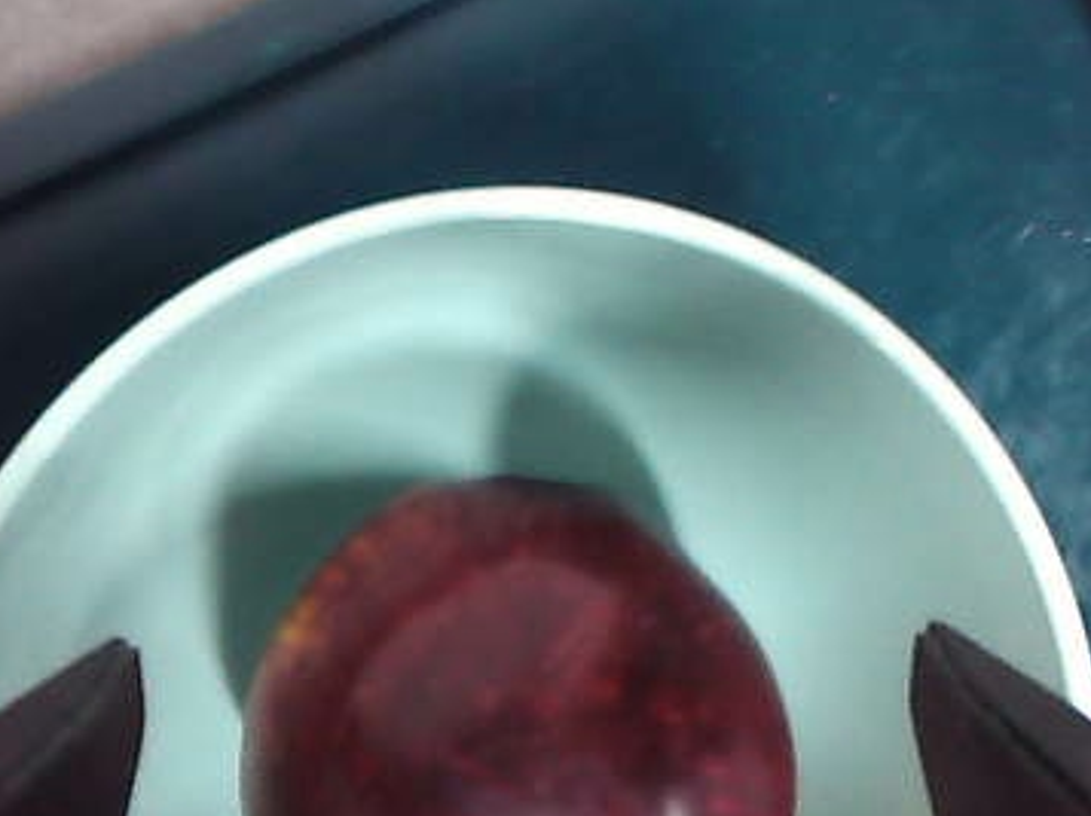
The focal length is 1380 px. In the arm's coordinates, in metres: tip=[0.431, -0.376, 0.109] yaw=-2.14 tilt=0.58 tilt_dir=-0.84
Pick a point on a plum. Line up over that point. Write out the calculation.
Plum: pixel (524, 759)
Going straight down, the gripper lands at: (512, 665)
Gap right in the image: about 0.001 m
Gap up in the image: about -0.009 m
Image right, in the arm's axes = (cos(yaw), sin(yaw)) = (cos(-2.14), sin(-2.14)) = (-0.539, -0.842)
Image up, in the arm's axes = (-sin(yaw), cos(yaw)) = (0.842, -0.539)
Move = gap right * image right + gap up * image up = 0.001 * (-0.539, -0.842) + (-0.009) * (0.842, -0.539) = (-0.008, 0.004) m
Target = tip + move = (0.431, -0.376) + (-0.008, 0.004) = (0.423, -0.372) m
Distance to move = sqrt((-0.008)^2 + 0.004^2) = 0.009 m
Lined up already (within 0.02 m)? 0.009 < 0.02, so yes
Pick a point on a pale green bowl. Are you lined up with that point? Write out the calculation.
Pale green bowl: pixel (875, 432)
Going straight down, the gripper lands at: (512, 665)
Gap right in the image: about 0.045 m
Gap up in the image: about 0.026 m
Image right, in the arm's axes = (cos(yaw), sin(yaw)) = (cos(-2.14), sin(-2.14)) = (-0.539, -0.842)
Image up, in the arm's axes = (-sin(yaw), cos(yaw)) = (0.842, -0.539)
Move = gap right * image right + gap up * image up = 0.045 * (-0.539, -0.842) + 0.026 * (0.842, -0.539) = (-0.002, -0.052) m
Target = tip + move = (0.431, -0.376) + (-0.002, -0.052) = (0.429, -0.428) m
Distance to move = sqrt((-0.002)^2 + (-0.052)^2) = 0.052 m
Lined up (within 0.02 m)? 0.052 >= 0.02, so no
